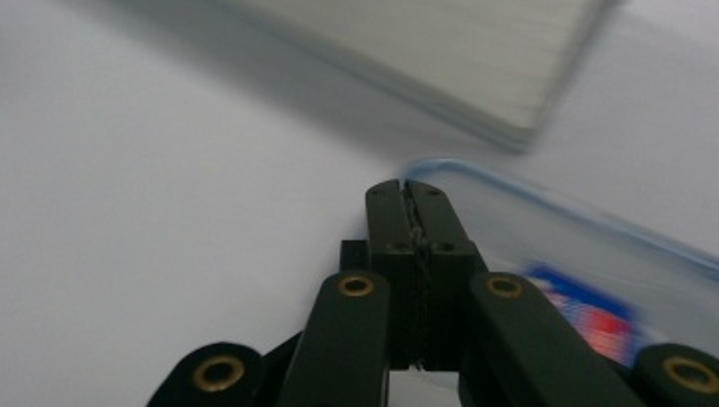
Pick the nearer of pixel (594,284) and pixel (680,98). Answer: Pixel (594,284)
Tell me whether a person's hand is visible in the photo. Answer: No, none is visible.
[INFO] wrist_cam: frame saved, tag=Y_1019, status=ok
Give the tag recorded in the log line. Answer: Y_1019
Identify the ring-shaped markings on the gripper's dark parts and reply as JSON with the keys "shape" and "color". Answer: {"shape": "ring", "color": "gold"}
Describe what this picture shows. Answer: A closed black gripper points over a white surface, with a clear plastic tray-like object holding a blue and red item on the right and a pale, blurry slab-like object at the top.
Tell me how far it is between the point seen at (640,282) and pixel (433,223). Answer: 14.4 cm
